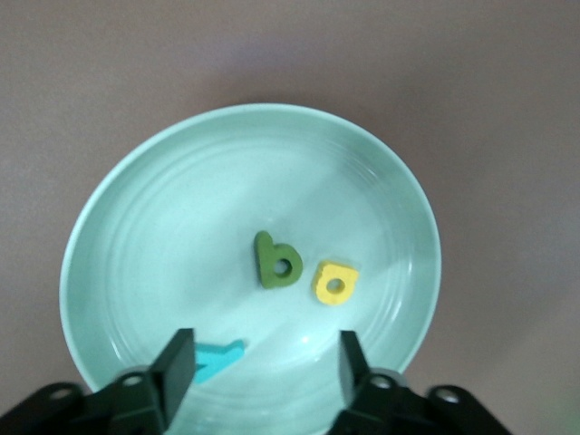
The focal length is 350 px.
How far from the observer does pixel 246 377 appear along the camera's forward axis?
0.717 feet

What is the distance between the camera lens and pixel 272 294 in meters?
0.208

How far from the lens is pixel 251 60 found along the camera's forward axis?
0.175m

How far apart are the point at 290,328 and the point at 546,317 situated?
202 millimetres

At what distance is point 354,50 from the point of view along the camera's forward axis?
184 millimetres

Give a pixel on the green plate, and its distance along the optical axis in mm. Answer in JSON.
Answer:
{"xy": [163, 227], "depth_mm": 182}

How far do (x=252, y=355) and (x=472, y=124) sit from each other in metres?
0.194

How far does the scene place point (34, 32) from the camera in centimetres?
15.4

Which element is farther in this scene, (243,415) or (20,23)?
(243,415)

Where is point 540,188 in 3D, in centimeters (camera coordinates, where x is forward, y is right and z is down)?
(23.2, 16.6, -2.1)

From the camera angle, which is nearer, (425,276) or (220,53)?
(220,53)

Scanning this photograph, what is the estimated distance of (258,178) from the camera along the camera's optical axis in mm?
186

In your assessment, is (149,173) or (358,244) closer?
(149,173)

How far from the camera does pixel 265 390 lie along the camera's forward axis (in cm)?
22.3

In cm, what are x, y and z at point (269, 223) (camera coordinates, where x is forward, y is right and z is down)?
(19.5, -1.3, 0.2)

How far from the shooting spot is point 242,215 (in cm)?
19.0

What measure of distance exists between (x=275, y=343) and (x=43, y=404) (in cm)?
13.5

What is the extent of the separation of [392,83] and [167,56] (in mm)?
118
